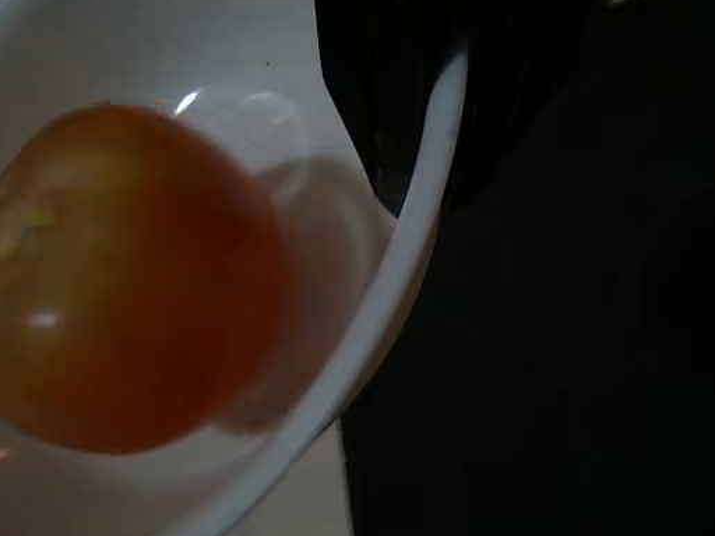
The image puts the white bowl seen at (143,10) at a depth of 149 millimetres.
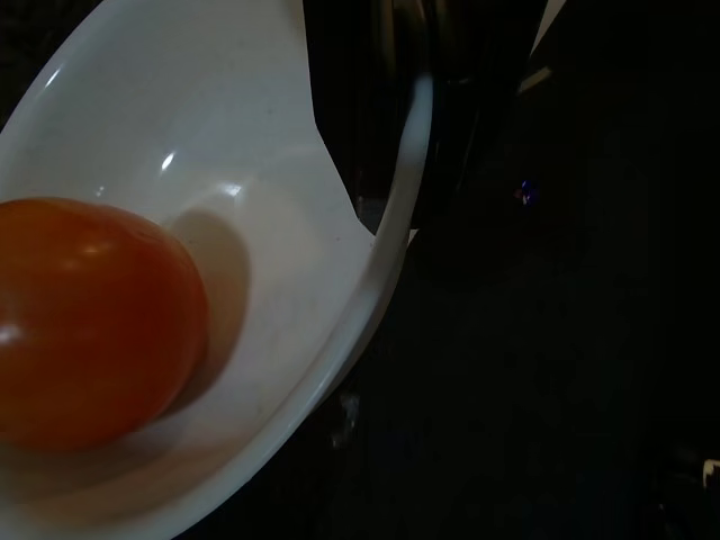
The image puts the white bowl seen at (281,191) at a depth of 146 millimetres.
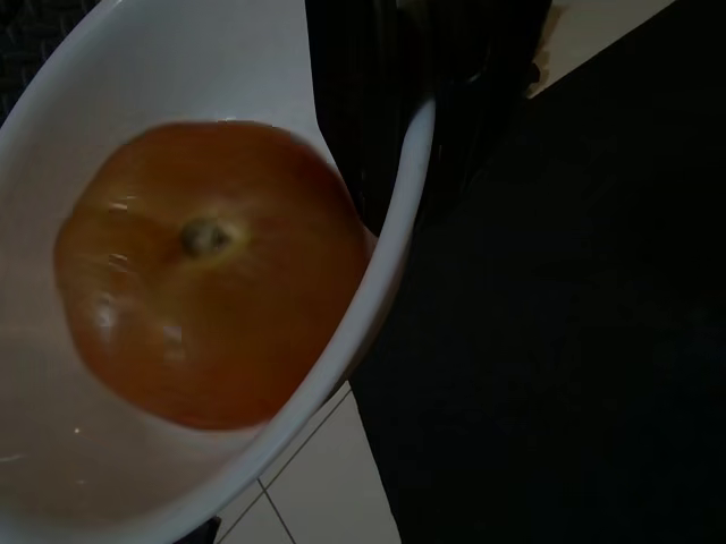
The image puts pixel (123,90) at a depth of 146 millimetres.
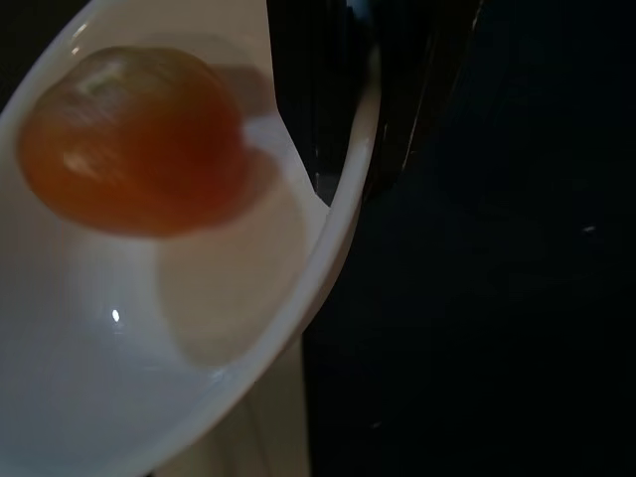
The image puts pixel (257,291) at a depth of 132 millimetres.
